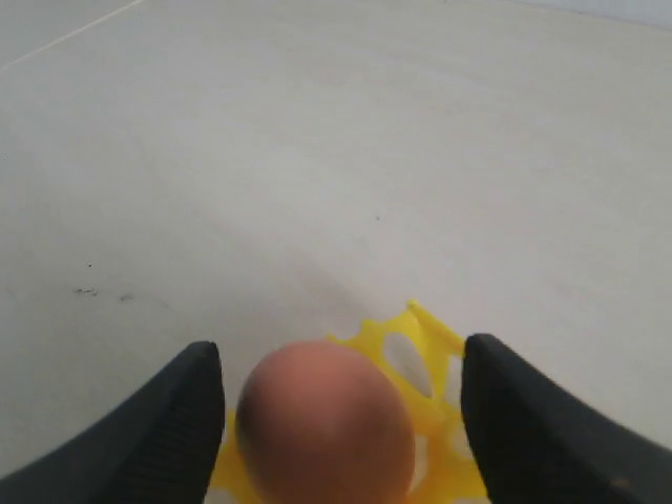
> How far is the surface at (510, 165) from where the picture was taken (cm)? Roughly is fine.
27 cm
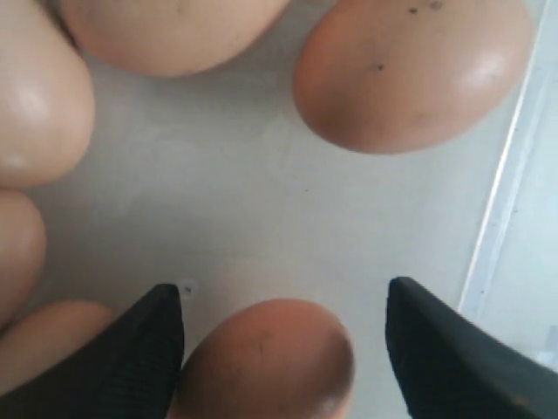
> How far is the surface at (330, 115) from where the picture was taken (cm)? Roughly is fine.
10 cm
